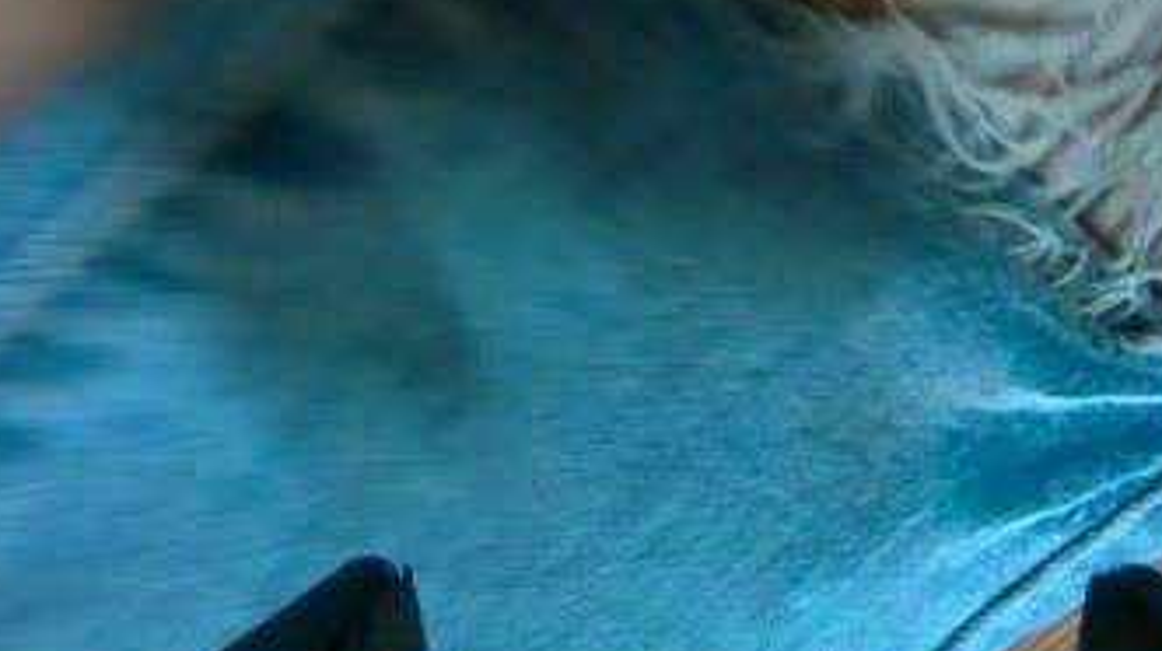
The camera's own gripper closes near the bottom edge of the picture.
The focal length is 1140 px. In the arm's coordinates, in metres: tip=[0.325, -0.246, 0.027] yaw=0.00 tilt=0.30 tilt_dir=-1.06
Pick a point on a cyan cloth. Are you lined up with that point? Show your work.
Cyan cloth: pixel (449, 281)
Where the gripper would land: (700, 348)
Gap right in the picture ≈ -0.024 m
Gap up in the picture ≈ 0.013 m
Picture right, in the arm's axes = (cos(yaw), sin(yaw)) = (cos(0.00), sin(0.00)) = (1.000, 0.000)
Picture up, in the arm's axes = (-sin(yaw), cos(yaw)) = (0.000, 1.000)
Move = gap right * picture right + gap up * picture up = -0.024 * (1.000, 0.000) + 0.013 * (0.000, 1.000) = (-0.024, 0.013) m
Target = tip + move = (0.325, -0.246) + (-0.024, 0.013) = (0.301, -0.233) m
Length of the move = sqrt((-0.024)^2 + 0.013^2) = 0.027 m
Lined up (within 0.02 m)? 0.027 >= 0.02, so no
